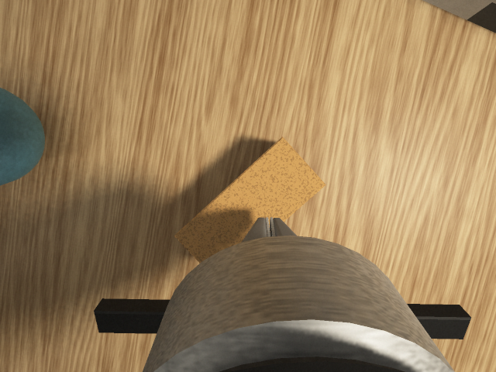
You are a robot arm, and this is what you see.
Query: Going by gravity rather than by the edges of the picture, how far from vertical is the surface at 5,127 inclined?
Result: Roughly 26°.
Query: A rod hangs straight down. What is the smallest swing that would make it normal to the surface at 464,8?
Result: Roughly 90°.
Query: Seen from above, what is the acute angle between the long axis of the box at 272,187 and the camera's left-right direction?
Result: Roughly 42°.
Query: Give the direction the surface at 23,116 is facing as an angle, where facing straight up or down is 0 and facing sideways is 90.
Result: Roughly 89°.
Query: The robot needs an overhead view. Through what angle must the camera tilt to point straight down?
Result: Roughly 6°.
